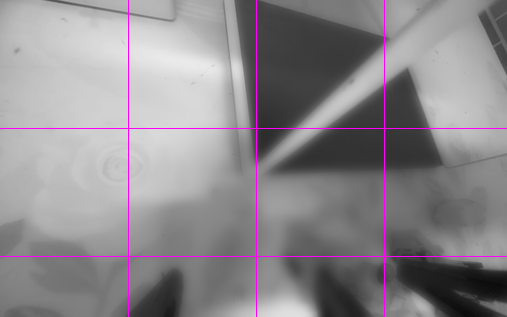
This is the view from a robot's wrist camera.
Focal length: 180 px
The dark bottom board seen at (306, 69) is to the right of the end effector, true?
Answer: Yes
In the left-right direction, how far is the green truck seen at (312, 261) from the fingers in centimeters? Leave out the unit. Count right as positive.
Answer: 4.9
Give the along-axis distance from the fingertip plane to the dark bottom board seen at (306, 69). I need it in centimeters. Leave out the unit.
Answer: 16.7
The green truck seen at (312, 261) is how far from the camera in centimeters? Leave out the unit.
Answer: 13.4
